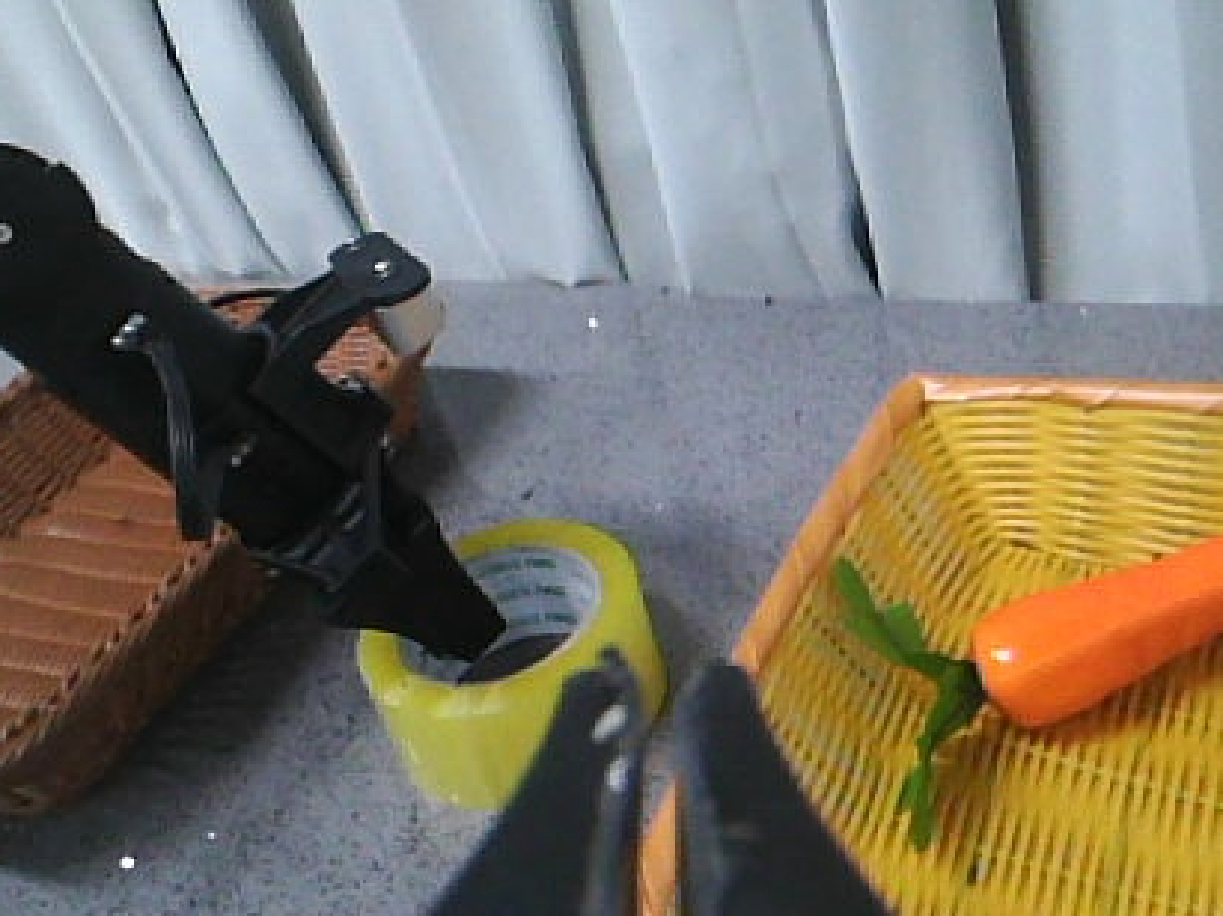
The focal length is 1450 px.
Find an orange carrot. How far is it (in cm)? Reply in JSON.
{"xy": [1060, 649], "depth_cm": 47.2}
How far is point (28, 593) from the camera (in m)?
0.702
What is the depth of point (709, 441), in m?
0.699
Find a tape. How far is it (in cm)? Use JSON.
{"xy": [563, 584], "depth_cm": 58.9}
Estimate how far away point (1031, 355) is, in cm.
69.7
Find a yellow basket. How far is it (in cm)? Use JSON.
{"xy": [1206, 896], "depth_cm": 42.6}
